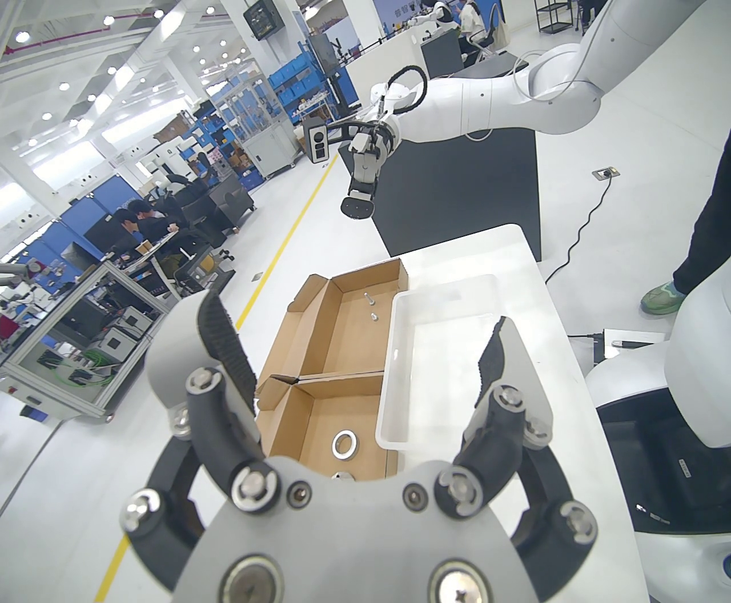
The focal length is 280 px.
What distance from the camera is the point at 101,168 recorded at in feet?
16.616

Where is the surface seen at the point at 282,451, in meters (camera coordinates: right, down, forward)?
(-0.142, 0.277, 0.512)

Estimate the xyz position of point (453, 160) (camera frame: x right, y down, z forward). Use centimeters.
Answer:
(39.5, -59.3, 110.2)

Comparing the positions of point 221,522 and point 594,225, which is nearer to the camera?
point 221,522

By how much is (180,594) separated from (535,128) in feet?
2.133

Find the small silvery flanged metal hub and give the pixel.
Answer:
(342,475)

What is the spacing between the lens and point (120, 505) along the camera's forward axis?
5.290 ft

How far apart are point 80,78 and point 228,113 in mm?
3049

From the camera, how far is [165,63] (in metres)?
5.567

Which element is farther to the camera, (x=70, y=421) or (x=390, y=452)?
(x=70, y=421)

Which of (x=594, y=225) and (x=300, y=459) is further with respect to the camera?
(x=594, y=225)

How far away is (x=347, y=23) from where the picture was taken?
5402 mm

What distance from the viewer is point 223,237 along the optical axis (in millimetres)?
4369

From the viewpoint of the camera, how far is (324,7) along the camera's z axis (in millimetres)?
5465

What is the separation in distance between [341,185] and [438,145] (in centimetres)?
286.4

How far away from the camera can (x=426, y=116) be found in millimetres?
475

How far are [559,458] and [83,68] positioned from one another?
27.339ft

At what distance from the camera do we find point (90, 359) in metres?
2.438
